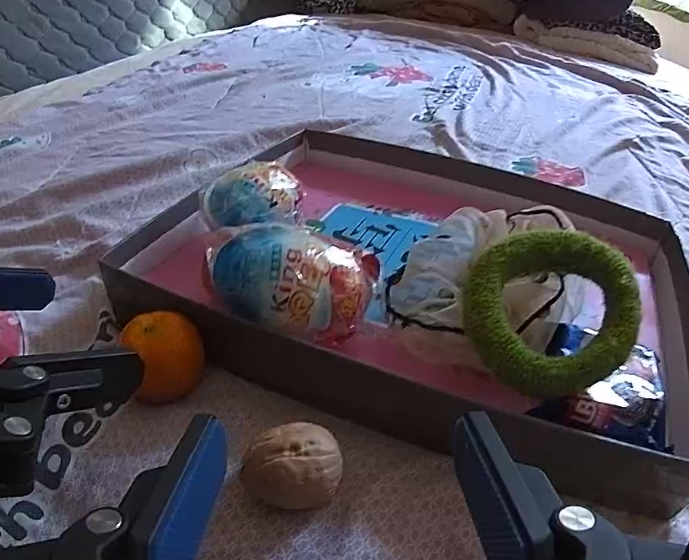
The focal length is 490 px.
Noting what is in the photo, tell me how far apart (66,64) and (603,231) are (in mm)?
854

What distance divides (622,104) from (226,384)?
26.60 inches

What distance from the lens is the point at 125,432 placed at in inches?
7.32

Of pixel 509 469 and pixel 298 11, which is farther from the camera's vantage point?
pixel 298 11

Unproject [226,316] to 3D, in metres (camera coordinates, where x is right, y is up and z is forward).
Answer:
(-0.050, -0.015, 0.203)

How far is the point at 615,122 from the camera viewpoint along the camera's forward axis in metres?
0.54

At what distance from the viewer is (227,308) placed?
206 mm

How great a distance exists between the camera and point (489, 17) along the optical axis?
3.677 ft

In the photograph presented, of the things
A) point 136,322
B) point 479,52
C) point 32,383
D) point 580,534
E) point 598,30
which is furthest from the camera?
point 598,30

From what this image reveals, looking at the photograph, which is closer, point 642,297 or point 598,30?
point 642,297

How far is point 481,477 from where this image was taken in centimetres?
9.2

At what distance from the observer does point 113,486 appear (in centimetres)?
16.4

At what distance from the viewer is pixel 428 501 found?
16.6 centimetres

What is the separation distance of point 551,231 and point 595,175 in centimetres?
28.5

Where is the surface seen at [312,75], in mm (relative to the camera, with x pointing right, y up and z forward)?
(-42, 271, 613)

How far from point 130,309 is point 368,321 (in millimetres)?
123

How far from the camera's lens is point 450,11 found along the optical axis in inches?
44.86

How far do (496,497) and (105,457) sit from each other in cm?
15.9

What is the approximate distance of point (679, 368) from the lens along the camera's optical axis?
0.697 feet

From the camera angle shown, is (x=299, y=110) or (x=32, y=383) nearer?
(x=32, y=383)

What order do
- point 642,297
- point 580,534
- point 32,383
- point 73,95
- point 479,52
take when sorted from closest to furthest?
point 580,534, point 32,383, point 642,297, point 73,95, point 479,52

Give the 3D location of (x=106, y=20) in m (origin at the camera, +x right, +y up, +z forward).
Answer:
(-0.445, 0.493, 0.756)

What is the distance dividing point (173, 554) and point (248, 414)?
0.12 meters
